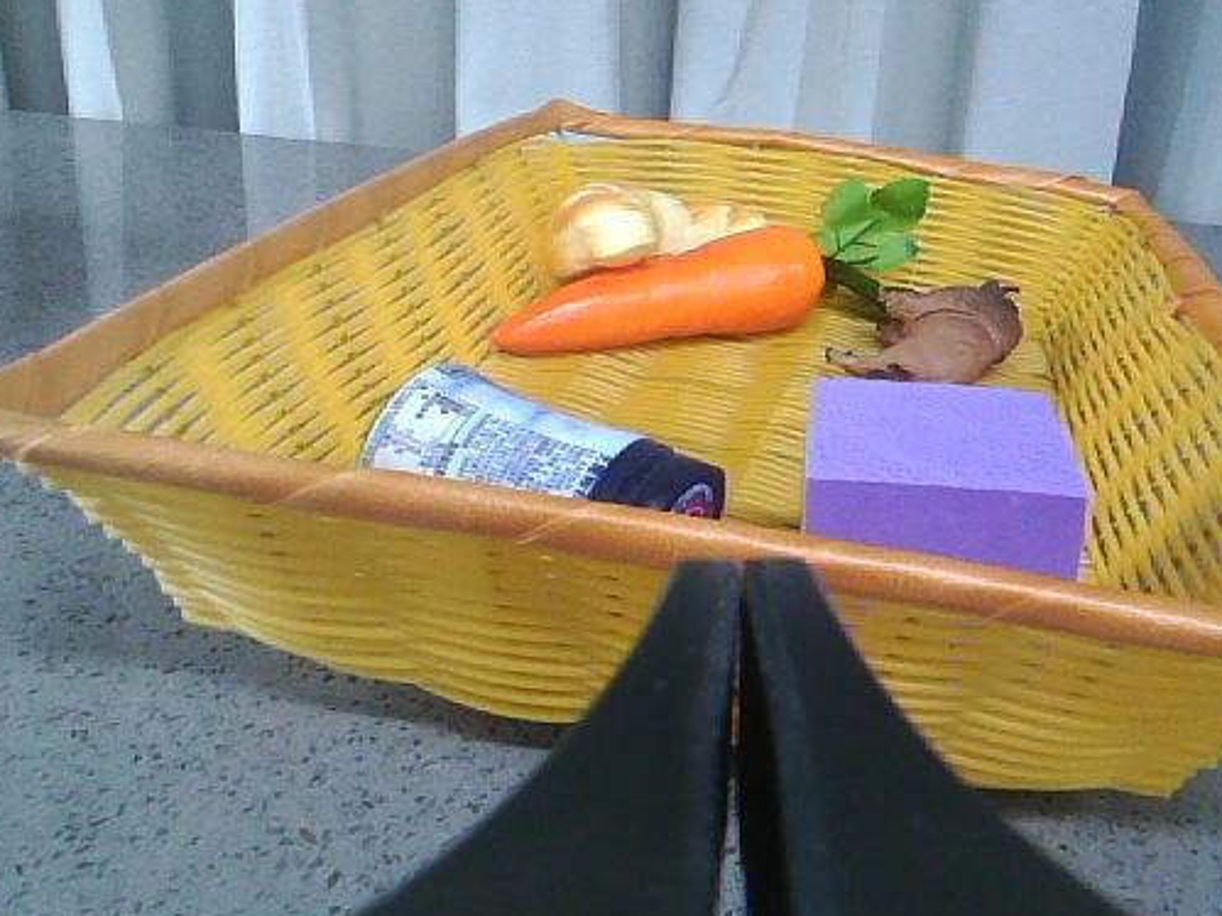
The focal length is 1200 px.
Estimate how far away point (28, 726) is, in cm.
27.2
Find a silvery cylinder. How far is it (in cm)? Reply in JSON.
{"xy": [532, 446], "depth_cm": 28.6}
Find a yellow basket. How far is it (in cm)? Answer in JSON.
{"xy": [331, 495], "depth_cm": 22.1}
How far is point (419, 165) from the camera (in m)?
0.437
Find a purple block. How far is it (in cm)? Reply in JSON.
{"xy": [951, 473], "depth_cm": 26.6}
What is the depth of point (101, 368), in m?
0.275
